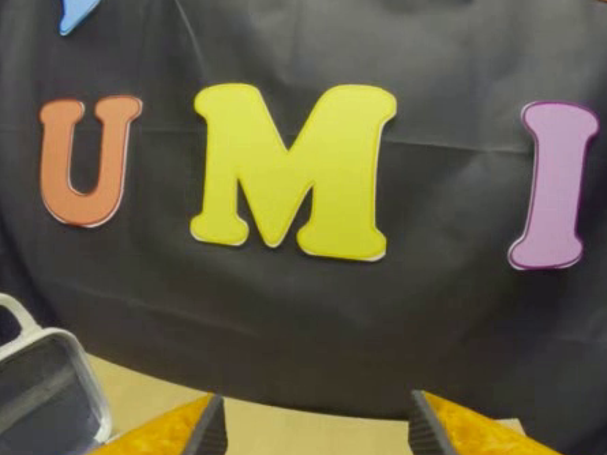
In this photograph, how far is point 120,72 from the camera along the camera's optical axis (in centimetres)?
78.2

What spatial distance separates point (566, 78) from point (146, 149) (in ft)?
2.584

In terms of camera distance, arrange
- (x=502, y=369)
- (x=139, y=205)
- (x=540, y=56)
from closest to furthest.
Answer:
(x=540, y=56), (x=502, y=369), (x=139, y=205)

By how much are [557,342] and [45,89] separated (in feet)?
4.175

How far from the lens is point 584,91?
58.7 centimetres

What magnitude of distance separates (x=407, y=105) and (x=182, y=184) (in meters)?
0.423

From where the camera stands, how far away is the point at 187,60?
725 mm

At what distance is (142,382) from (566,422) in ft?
2.984

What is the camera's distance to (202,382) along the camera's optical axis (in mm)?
822

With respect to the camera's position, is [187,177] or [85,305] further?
[85,305]

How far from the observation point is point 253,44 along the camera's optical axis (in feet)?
2.224

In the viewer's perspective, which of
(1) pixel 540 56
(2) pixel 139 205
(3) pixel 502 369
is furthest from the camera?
(2) pixel 139 205

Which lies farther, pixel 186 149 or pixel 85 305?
pixel 85 305

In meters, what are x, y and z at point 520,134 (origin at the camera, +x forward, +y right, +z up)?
(0.611, 0.350, 0.168)

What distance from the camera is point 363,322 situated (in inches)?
27.38

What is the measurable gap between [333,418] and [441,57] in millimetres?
773

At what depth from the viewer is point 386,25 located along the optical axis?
2.094 feet

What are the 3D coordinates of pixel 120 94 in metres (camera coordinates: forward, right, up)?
(0.785, -0.380, 0.305)

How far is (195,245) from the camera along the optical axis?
2.482 feet

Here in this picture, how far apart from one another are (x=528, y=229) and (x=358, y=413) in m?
0.503

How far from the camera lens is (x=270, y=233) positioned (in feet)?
2.318

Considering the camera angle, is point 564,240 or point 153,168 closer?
point 564,240

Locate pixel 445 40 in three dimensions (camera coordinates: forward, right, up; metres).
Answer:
(0.625, 0.237, 0.355)
